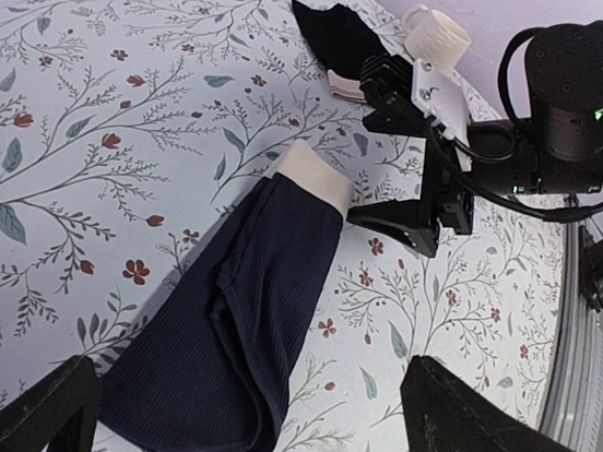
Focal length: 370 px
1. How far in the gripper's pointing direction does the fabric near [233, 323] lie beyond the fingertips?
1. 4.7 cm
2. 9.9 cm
2
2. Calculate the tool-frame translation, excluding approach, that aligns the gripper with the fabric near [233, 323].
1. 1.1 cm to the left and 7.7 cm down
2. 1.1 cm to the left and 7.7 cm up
1
